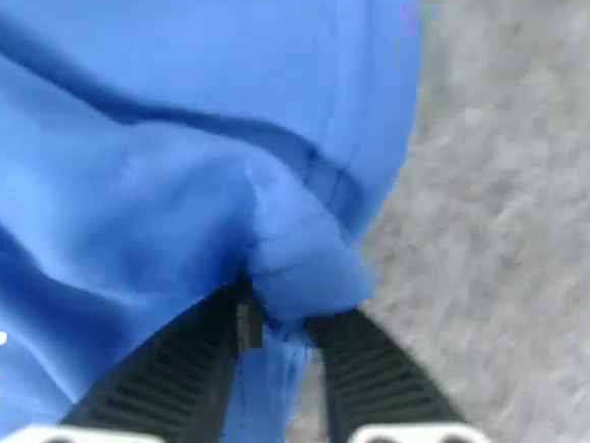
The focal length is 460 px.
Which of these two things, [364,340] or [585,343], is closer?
[364,340]

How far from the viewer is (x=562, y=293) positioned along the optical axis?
0.442ft

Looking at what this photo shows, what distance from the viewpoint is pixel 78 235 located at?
0.103m

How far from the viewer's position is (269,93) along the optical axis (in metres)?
0.103

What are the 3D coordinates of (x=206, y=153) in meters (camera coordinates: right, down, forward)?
(-0.020, -0.015, 0.101)

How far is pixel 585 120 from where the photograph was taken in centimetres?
11.9

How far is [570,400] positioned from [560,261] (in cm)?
5.0

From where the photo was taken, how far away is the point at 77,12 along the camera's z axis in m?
0.097

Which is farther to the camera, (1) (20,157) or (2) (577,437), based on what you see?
(2) (577,437)

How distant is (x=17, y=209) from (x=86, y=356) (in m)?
0.041

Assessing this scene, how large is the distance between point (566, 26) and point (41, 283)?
141mm

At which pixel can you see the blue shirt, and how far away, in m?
[164,156], 0.101 m

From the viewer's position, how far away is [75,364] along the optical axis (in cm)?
11.5

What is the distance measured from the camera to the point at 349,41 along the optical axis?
100 mm

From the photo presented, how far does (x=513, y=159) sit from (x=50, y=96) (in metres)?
0.112

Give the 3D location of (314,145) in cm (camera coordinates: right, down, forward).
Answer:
(0.5, -1.8, 10.7)

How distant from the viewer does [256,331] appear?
11.6 centimetres

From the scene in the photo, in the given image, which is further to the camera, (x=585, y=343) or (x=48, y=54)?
(x=585, y=343)
